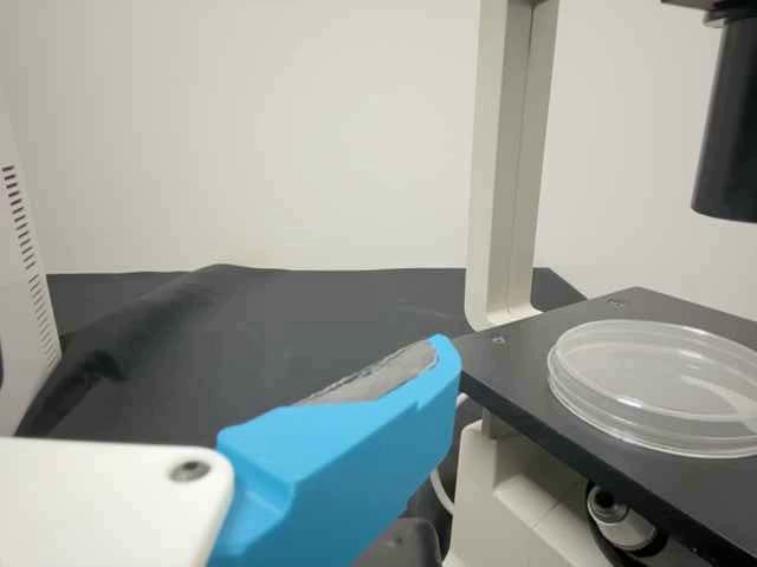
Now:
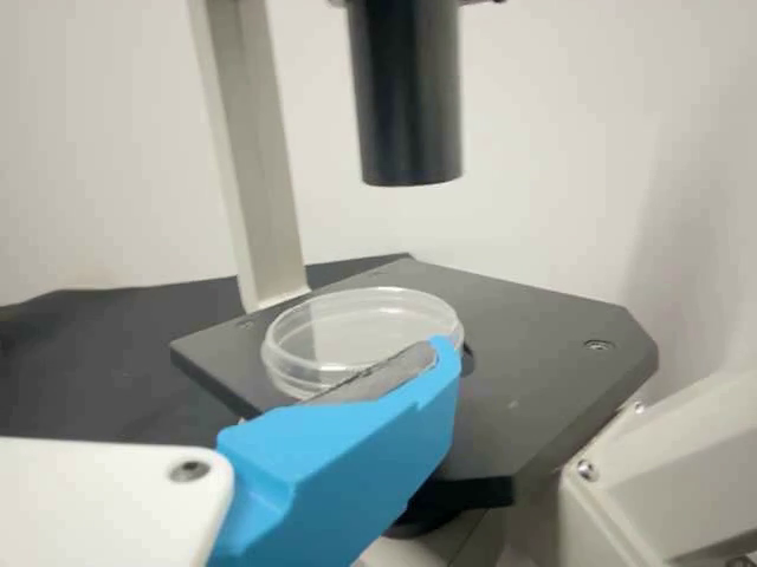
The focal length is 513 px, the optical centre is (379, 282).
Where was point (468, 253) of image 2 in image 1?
[622, 279]
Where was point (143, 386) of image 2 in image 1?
[307, 368]
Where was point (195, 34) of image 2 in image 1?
[483, 41]
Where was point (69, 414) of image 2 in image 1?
[243, 383]
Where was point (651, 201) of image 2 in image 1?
out of view
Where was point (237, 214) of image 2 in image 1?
[483, 223]
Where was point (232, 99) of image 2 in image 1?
[506, 108]
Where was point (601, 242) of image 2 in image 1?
out of view
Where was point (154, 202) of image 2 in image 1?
[314, 192]
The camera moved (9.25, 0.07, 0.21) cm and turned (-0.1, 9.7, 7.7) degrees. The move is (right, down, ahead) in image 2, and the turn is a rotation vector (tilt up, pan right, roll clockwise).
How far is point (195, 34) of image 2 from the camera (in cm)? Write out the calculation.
Same point in image 1: (483, 41)
Lens distortion: small
With the camera's turn undone = (483, 41) rotated by (0.1, -9.7, -7.7) degrees = (362, 38)
Disparity in x = 362 − 195 = 167 px
Pixels from centre = 362 − 379 = -17 px
Depth = (focal length × move right − pixels from centre × move ahead) ÷ disparity = (513 × 9.25 − (-17) × 0.21) ÷ 167 = (4745.25 − (-3.57)) ÷ 167 = 4748.82 ÷ 167 = 28.4 cm
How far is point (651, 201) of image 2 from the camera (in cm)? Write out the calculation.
Same point in image 1: out of view, so can't triangulate
Estimated depth ≈ 73.4 cm
